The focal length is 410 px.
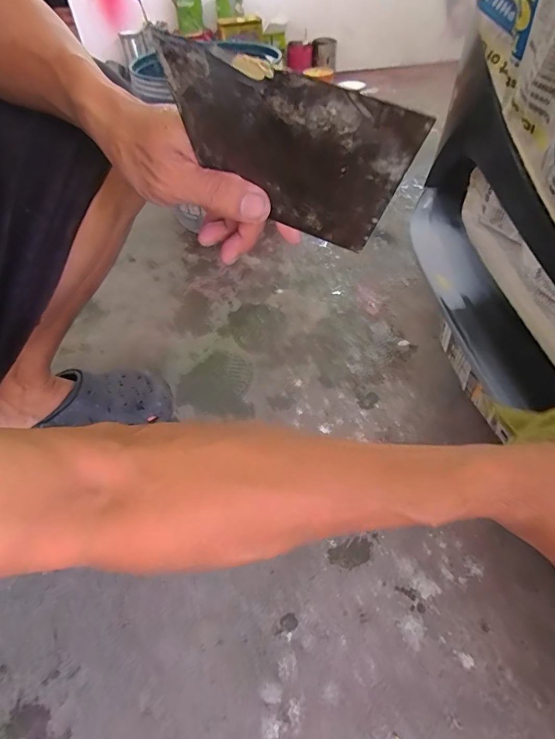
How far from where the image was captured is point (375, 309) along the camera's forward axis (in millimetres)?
794

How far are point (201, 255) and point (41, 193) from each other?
1.927ft

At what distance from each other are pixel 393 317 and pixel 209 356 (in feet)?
1.165

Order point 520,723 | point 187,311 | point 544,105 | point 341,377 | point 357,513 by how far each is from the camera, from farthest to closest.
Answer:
point 187,311
point 341,377
point 520,723
point 544,105
point 357,513

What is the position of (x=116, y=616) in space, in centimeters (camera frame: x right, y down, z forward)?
(-18.3, 28.1, 46.2)

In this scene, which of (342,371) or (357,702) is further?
(342,371)

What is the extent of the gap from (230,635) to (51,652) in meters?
0.196

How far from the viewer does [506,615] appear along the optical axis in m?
0.449

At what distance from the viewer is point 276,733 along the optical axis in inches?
15.33

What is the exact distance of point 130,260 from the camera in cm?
96.9

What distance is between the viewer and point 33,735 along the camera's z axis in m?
0.399

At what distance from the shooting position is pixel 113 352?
0.761 metres

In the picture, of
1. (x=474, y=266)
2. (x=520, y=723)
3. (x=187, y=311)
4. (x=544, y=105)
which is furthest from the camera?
(x=187, y=311)

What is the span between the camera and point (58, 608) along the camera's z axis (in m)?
0.471

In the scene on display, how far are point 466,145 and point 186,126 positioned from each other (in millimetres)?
382

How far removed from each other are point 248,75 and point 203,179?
0.071 m

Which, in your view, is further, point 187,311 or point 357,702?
point 187,311

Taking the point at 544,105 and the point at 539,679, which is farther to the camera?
the point at 539,679

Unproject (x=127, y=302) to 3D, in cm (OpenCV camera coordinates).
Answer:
(-31.4, -14.1, 85.1)

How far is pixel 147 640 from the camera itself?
446 mm

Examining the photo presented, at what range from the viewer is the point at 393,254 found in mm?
924

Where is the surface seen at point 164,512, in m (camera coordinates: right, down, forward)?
(-0.060, 0.076, 0.217)

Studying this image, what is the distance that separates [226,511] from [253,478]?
2.3 cm
